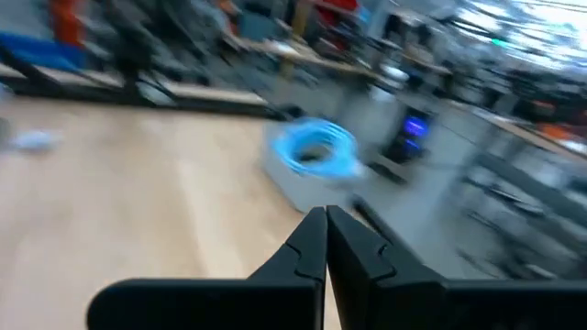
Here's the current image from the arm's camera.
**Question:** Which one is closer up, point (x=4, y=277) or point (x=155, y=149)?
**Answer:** point (x=4, y=277)

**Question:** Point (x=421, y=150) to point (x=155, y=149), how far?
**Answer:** 2720 mm

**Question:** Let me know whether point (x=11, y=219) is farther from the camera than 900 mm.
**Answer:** no

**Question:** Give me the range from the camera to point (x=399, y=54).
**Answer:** 4751 mm

